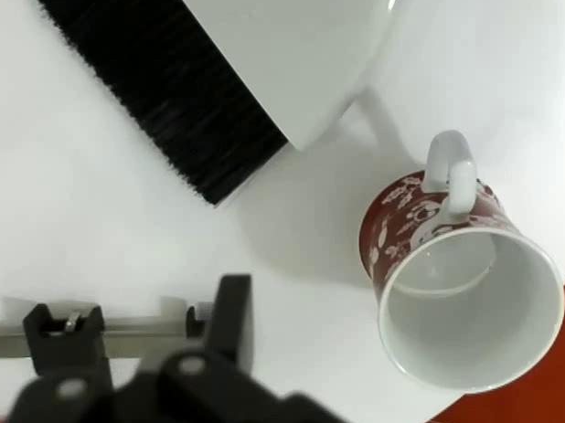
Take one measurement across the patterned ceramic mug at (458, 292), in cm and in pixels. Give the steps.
Actual size ≈ 12.8 cm
Endpoints: (385, 188), (518, 376)
Size in pixels = √((518 - 385)² + (376 - 188)²) = 230 px
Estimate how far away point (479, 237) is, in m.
0.414
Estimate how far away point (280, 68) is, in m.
0.346
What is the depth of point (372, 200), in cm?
40.7
